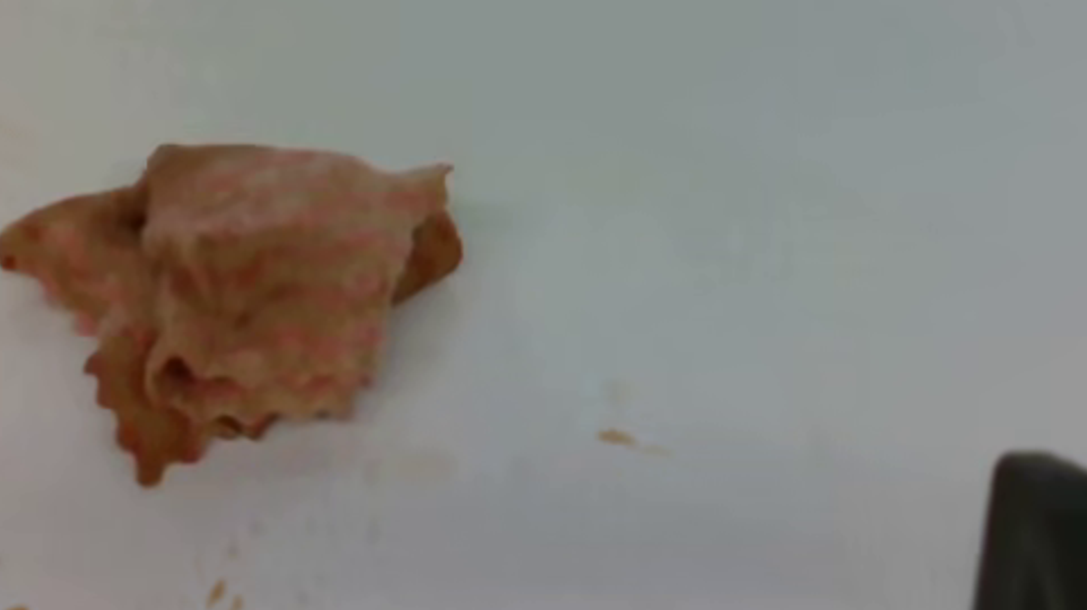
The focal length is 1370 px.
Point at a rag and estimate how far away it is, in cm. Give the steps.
Pixel: (240, 292)
Edge pixels: (87, 364), (443, 186)
Size in pixels = sqrt((443 - 87)**2 + (364 - 186)**2) = 398 px
Actual size ~ 8.9 cm
Distance = focal length * actual size / size in pixels = 1370 * 8.9 / 398 = 30.6 cm
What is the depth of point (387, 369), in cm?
31.2
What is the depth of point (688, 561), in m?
0.276
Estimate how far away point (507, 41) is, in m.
0.410
